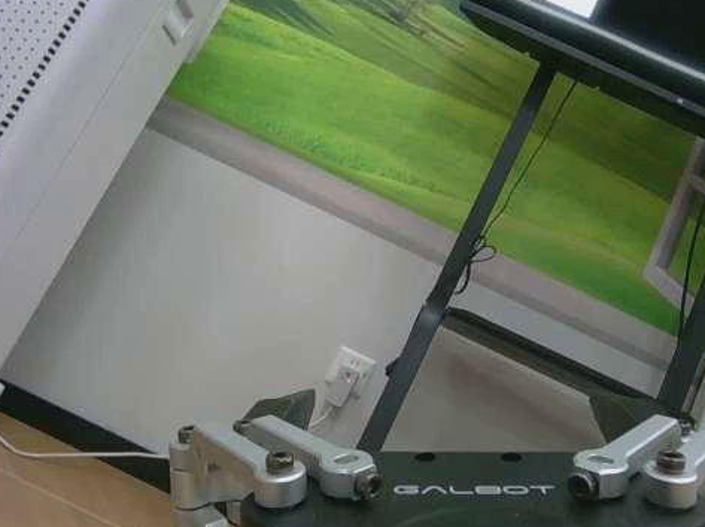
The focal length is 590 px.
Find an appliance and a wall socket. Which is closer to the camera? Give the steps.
Appliance: at (85, 3), depth ~ 84.9 cm
Wall socket: at (351, 371), depth ~ 124.8 cm
Compare the depths: 84.9 < 124.8
Answer: appliance
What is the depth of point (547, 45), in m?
1.141
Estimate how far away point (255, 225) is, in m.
1.304
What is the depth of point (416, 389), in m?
1.281
